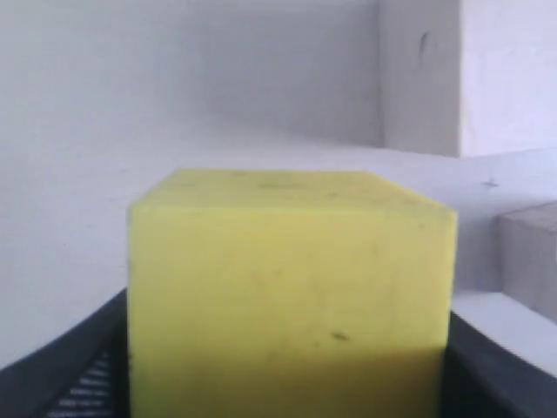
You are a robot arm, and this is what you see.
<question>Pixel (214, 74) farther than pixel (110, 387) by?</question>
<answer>5.7 in</answer>
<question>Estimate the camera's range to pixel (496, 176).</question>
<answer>10.1 in</answer>
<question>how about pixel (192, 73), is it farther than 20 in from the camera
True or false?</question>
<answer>False</answer>
